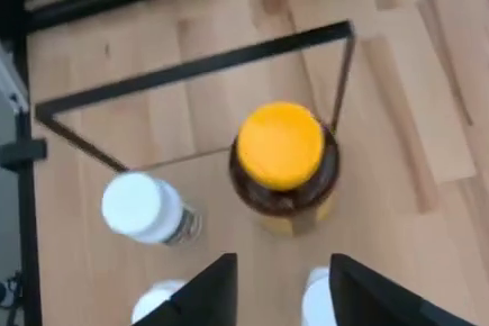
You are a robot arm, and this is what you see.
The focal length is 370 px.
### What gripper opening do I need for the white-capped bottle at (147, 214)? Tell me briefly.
Looks like 4.5 cm.

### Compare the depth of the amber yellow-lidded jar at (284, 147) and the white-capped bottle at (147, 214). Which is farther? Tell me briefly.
Farther: the white-capped bottle

